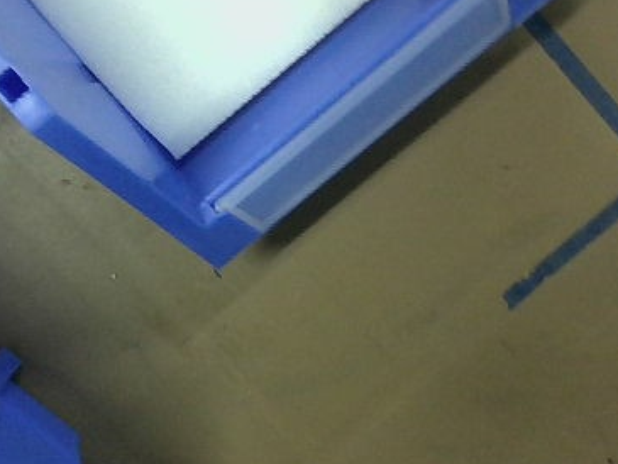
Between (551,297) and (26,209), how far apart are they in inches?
10.58

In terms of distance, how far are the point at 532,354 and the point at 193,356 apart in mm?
174

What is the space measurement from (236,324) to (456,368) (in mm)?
116

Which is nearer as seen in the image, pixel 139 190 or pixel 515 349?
pixel 139 190

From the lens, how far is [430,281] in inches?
15.87

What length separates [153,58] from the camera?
355mm

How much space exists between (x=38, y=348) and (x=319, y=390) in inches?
5.78

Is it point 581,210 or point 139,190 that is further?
point 581,210

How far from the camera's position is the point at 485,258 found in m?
0.402

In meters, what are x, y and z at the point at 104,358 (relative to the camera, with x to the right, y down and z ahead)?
(-0.106, 0.065, 0.399)

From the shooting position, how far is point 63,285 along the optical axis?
1.281ft

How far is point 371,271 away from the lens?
400 millimetres

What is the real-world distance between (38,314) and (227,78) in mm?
155

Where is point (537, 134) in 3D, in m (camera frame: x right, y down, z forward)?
(0.111, -0.048, 0.392)

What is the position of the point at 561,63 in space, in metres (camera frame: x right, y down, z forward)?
(0.121, -0.082, 0.387)

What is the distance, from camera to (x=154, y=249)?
390 millimetres

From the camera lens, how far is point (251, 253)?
1.294ft

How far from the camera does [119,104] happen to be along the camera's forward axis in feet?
1.141

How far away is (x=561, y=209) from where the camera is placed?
0.400 metres

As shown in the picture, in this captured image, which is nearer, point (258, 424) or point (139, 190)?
point (139, 190)

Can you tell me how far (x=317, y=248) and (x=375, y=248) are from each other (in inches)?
1.14
